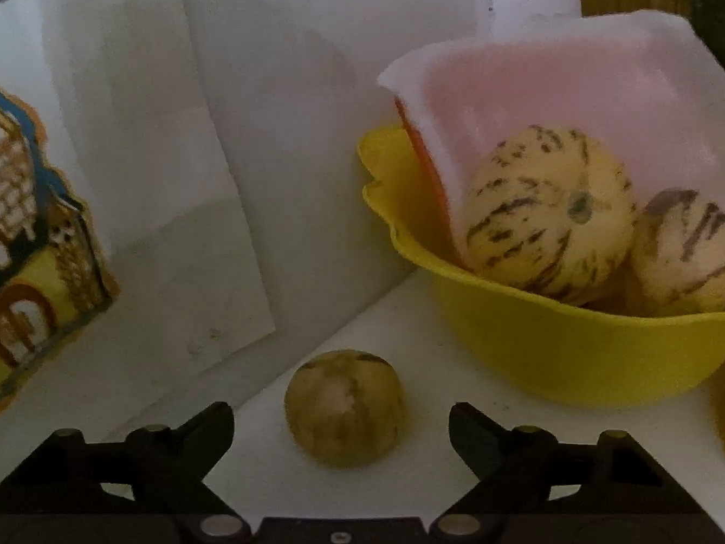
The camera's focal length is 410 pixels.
If the arm is centered on the pale mottled fruit at pixel (x=551, y=210) and needs to be centered on the dull greenish-yellow round fruit at pixel (x=343, y=398), does it move left or right in the camera view?
Options: right | left

left

Using screen coordinates where y increases downward, is the dy needed to move a cursor from the pale mottled fruit at pixel (x=551, y=210) to the dull greenish-yellow round fruit at pixel (x=343, y=398) negative or positive?
Options: positive | negative

positive

Starting above the pale mottled fruit at pixel (x=551, y=210), does the gripper need to move right in the image to reach the dull greenish-yellow round fruit at pixel (x=343, y=398)?
Options: no | yes

no

Suppose you stand behind the camera facing the same way. Which shoulder, right or left, is the yellow bowl at pixel (x=560, y=352) closer to?
Options: left | right

right

